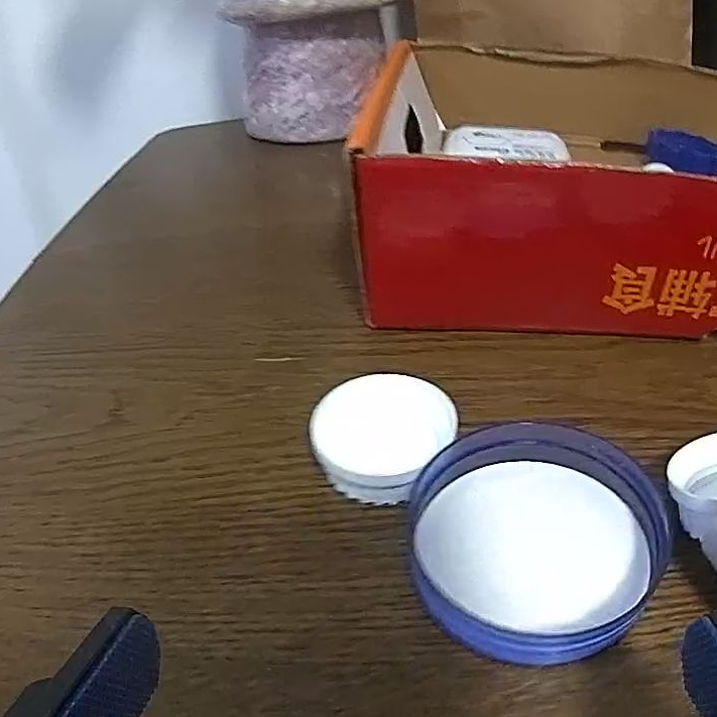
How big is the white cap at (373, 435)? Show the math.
Actual size ≈ 4.1 cm
Endpoints: (334, 486), (419, 378)
Size in pixels = √((419 − 334)² + (486 − 378)²) = 137 px
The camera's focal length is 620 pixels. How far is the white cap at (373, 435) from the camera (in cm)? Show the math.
Distance = focal length × actual size / size in pixels = 620 × 4.1 / 137 = 18.6 cm
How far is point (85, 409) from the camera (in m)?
0.205
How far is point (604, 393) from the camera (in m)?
0.204
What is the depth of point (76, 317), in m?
0.250
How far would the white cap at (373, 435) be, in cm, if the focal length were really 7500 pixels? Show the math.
Distance = focal length × actual size / size in pixels = 7500 × 4.1 / 137 = 224.5 cm
